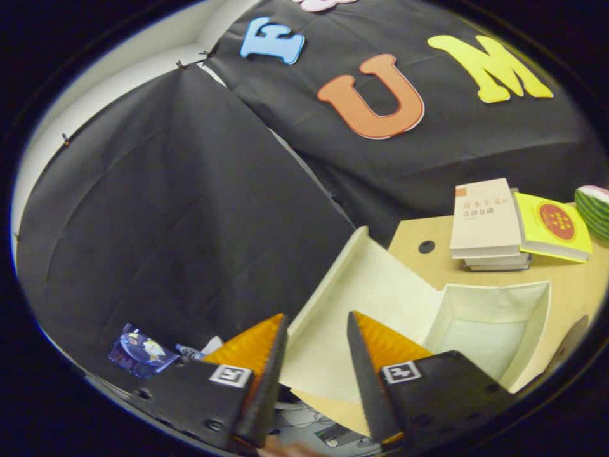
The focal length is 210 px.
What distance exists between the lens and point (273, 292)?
0.869 m

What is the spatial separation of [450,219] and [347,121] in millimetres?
557

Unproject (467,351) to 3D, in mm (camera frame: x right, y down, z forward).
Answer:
(326, 283, 243)

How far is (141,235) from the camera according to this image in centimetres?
67.1

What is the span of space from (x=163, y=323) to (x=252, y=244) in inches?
24.87

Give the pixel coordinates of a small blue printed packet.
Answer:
(139, 349)

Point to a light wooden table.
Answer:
(573, 285)

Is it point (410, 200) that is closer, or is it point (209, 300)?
point (410, 200)

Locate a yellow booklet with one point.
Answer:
(554, 225)

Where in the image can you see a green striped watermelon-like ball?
(597,212)

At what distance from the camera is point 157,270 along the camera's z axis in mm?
707

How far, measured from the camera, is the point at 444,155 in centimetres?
52.9

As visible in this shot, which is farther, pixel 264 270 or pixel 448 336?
pixel 264 270

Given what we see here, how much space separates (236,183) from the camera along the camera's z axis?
0.804 metres

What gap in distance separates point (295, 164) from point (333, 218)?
12.35 inches

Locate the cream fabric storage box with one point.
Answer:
(493, 331)

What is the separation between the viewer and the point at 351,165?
78.3 cm

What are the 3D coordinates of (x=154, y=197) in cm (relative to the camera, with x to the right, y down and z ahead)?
(-63.3, -15.5, 70.2)

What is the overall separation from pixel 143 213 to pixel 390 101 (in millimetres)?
1044

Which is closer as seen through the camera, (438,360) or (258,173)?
(438,360)

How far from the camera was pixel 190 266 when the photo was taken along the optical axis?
78.4 cm

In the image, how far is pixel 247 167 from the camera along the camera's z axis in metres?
0.811
